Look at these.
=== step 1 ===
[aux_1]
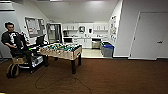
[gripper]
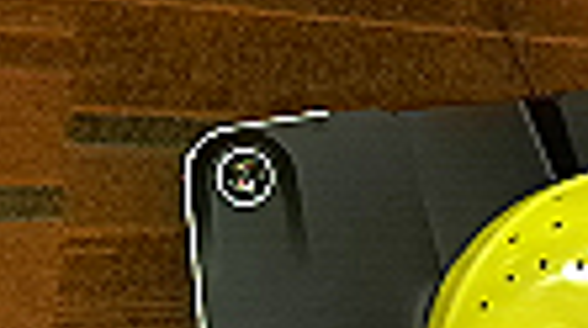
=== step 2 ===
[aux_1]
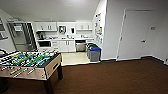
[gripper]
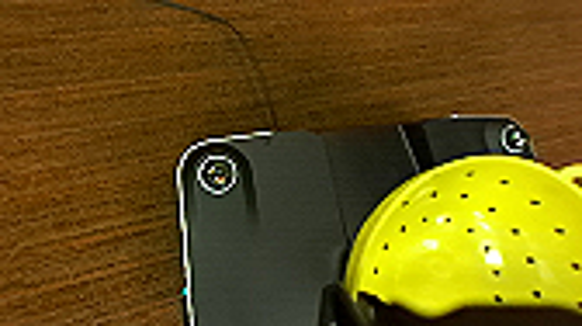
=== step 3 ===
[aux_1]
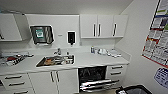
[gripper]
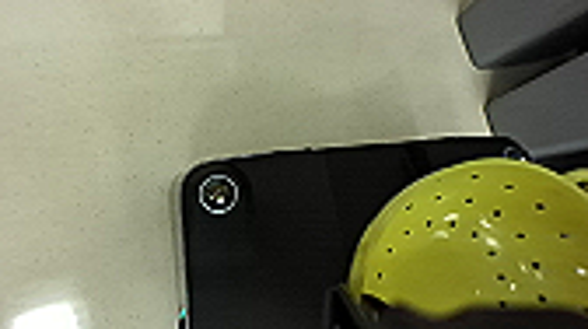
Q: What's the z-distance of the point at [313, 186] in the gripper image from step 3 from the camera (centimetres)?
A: about 49.4 cm
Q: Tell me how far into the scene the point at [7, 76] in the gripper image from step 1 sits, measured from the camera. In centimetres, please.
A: about 73.9 cm
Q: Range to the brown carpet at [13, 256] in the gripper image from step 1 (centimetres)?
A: about 68.9 cm
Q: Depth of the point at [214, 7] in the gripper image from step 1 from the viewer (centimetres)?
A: about 79.9 cm
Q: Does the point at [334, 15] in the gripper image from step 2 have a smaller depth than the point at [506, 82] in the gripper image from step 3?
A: yep
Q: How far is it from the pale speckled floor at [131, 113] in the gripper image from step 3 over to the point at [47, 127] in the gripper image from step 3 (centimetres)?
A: about 17.4 cm
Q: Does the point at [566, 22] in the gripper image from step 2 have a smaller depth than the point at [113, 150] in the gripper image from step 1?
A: nope
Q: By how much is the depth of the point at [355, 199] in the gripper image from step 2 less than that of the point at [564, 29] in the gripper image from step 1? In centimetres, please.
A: 35.7 cm
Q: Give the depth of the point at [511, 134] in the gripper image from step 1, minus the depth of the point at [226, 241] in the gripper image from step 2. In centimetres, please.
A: 11.6 cm
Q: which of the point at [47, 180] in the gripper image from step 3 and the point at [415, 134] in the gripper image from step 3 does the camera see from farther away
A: the point at [415, 134] in the gripper image from step 3
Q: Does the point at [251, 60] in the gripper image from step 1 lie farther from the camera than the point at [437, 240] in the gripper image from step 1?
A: yep
